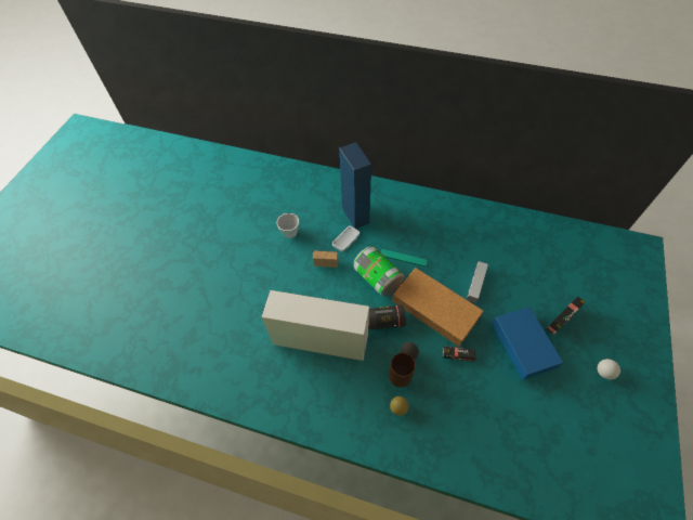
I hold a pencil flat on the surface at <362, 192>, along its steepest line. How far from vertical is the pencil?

0°

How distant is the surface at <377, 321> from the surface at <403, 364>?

11 cm

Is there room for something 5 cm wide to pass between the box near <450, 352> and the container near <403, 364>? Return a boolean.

true

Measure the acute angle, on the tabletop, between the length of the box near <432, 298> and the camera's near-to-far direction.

49°

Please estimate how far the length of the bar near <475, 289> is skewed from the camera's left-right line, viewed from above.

68°

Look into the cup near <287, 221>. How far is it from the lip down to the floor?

4 cm

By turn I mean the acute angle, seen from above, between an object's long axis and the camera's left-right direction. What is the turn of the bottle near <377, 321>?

6°

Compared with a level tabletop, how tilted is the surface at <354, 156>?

1°

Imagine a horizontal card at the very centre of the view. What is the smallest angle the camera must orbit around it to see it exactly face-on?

33°

